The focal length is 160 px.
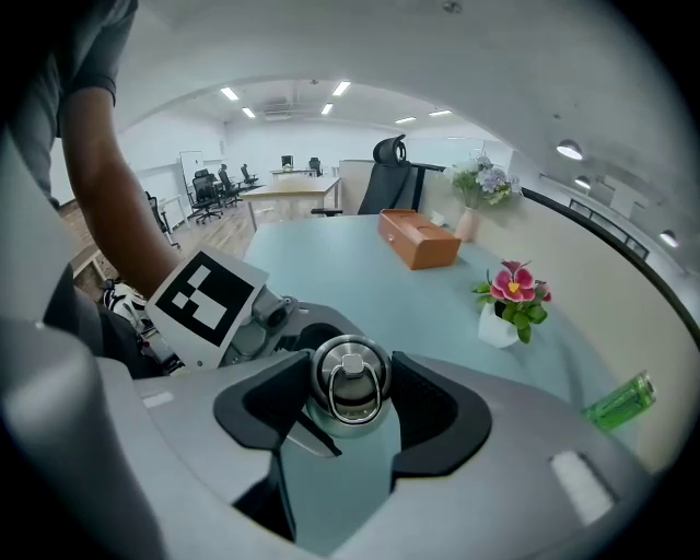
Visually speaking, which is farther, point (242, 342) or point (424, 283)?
point (424, 283)

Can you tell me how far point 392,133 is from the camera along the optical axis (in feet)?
13.734

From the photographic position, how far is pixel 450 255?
41.4 centimetres

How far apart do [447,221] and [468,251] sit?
0.242m

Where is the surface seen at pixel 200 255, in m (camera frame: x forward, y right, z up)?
(0.096, -0.110, 0.013)

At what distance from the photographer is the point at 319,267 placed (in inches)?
16.01

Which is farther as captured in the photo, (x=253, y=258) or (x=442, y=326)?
(x=253, y=258)

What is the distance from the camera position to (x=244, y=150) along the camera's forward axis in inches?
146.84

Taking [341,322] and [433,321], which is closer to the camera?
[341,322]

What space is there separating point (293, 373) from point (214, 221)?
4.205m

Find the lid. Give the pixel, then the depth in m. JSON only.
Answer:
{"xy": [351, 381], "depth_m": 0.096}

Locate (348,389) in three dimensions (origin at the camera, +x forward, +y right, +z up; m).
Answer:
(0.094, -0.002, -0.076)

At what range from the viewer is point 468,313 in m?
0.298

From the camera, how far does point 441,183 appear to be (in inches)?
26.72

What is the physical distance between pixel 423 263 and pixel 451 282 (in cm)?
8.6

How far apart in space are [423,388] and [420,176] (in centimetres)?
98.2

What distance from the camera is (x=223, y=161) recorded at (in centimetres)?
370.1

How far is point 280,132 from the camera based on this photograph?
371.6 cm
